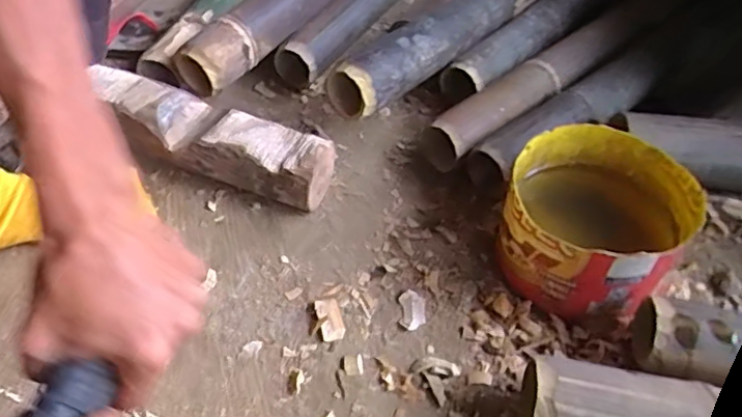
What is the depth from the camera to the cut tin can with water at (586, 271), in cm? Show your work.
Opposite edges: (501, 221), (705, 221)
Physical size across the view ≈ 17.6 cm
Size in pixels = 705 − 501 = 204 px
Focal length ≈ 590 px
Distance from the camera = focal length × physical size / size in pixels = 590 × 17.6 / 204 = 50.9 cm
